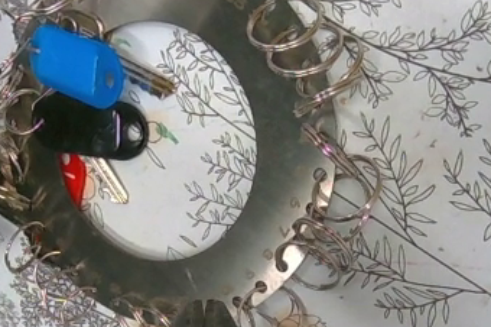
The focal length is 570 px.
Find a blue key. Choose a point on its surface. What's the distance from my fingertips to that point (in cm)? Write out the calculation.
Where the fingertips would meet: at (204, 315), depth ≈ 14.9 cm
Blue key: at (83, 68), depth ≈ 19.3 cm
Forward = object depth - fingertip depth = 19.3 - 14.9 = 4.4 cm
Right of the fingertips ≈ -4.2 cm
Down from the fingertips ≈ -7.8 cm
Total distance = √(forward² + right² + down²) = √(4.4² + (-4.2)² + (-7.8)²) = 9.9 cm
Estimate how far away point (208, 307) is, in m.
0.140
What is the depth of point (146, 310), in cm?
23.0
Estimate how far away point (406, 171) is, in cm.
17.0
